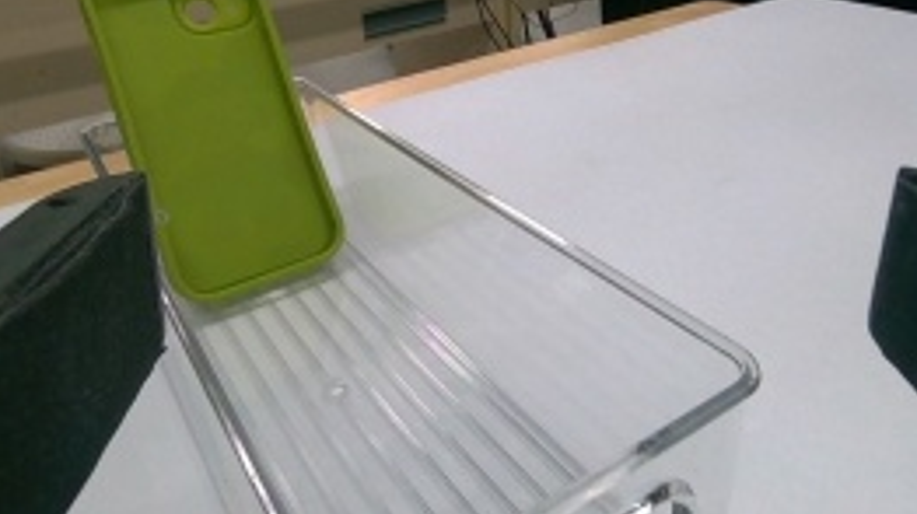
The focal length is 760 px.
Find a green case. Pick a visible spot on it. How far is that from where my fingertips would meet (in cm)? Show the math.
Where the fingertips would meet: at (497, 202), depth ≈ 11.4 cm
Green case: at (204, 103), depth ≈ 33.0 cm
Ahead = object depth - fingertip depth = 33.0 - 11.4 = 21.6 cm
Right of the fingertips ≈ -10.9 cm
Down from the fingertips ≈ -2.9 cm
Distance = sqrt(ahead^2 + right^2 + down^2) = sqrt(21.6^2 + (-10.9)^2 + (-2.9)^2) = 24.4 cm
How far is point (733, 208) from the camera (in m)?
0.367
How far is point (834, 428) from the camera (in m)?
0.241
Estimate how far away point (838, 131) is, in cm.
43.6
